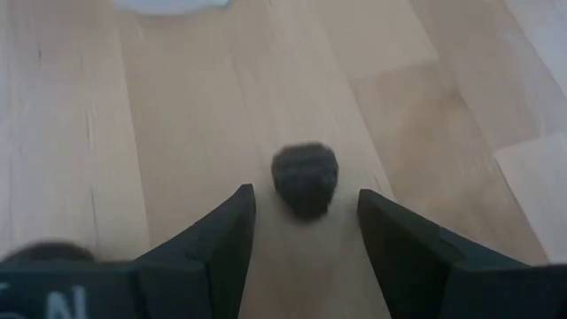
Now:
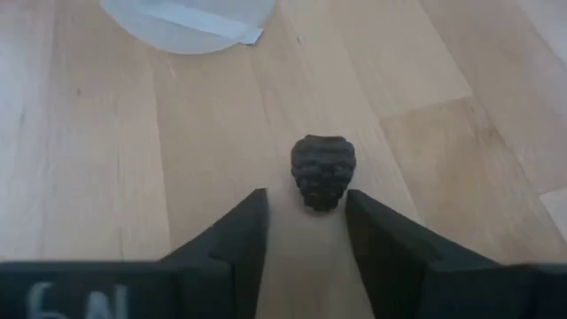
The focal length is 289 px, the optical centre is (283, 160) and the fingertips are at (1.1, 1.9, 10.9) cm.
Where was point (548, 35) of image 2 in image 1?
out of view
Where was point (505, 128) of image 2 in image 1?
[467, 90]
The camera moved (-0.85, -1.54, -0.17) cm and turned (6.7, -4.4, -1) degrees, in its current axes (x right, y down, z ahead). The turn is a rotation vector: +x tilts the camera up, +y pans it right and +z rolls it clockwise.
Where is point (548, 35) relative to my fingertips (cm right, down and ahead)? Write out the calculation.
Same point in image 1: out of view, so can't triangulate
Estimated depth ≈ 14.3 cm
Right of the camera ≈ 13.3 cm
Down from the camera ≈ -6.2 cm
Offset = (right, down, depth) - fingertips = (13.3, -6.2, 14.3) - (1.1, 1.9, 10.9) = (12.2, -8.1, 3.4) cm
Between the fingers? no
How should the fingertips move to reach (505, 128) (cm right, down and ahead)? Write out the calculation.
Same point in image 1: (467, 90)
Lens distortion: small
Corrected for the turn = (467, 90) rotated by (-6.7, 4.4, 1) degrees = (496, 126)
Disparity in x = 496 - 505 = -9 px, too small to triangulate
Estimated depth ≈ 12.6 cm
Right of the camera ≈ 9.8 cm
Down from the camera ≈ -1.5 cm
Offset = (right, down, depth) - fingertips = (9.8, -1.5, 12.6) - (1.1, 1.9, 10.9) = (8.7, -3.4, 1.7) cm
Between the fingers? no
